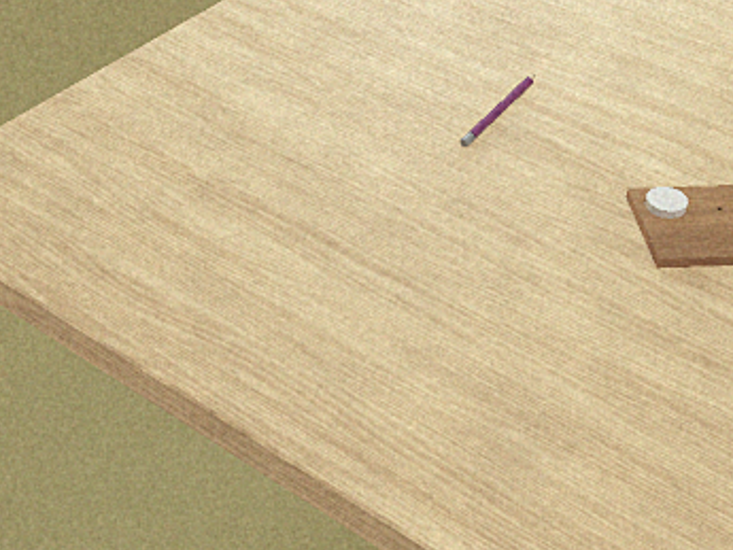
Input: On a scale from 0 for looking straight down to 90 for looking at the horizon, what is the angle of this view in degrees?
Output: 50
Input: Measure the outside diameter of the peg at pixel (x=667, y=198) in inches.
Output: 1.2
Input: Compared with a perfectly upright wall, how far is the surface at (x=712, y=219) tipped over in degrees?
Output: 90
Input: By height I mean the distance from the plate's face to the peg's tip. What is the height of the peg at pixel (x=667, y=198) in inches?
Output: 0.3
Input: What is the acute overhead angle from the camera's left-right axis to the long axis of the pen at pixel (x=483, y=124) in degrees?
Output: 58
